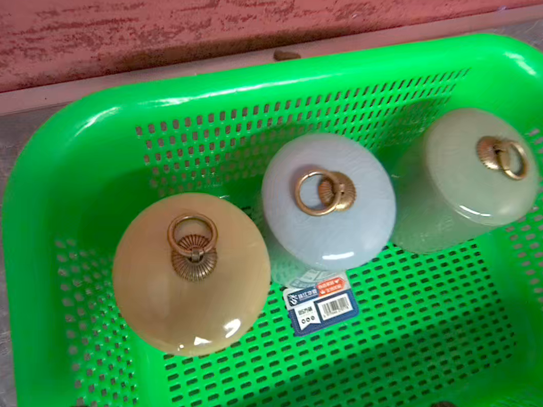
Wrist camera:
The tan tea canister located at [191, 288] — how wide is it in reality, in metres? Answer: 0.078m
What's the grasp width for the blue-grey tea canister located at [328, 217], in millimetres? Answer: 79mm
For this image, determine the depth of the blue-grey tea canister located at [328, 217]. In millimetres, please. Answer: 189mm
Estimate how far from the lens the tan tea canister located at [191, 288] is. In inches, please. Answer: 6.5in
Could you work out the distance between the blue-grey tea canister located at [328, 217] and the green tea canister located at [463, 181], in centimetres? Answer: 9.5cm
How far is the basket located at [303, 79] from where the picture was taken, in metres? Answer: 0.214m
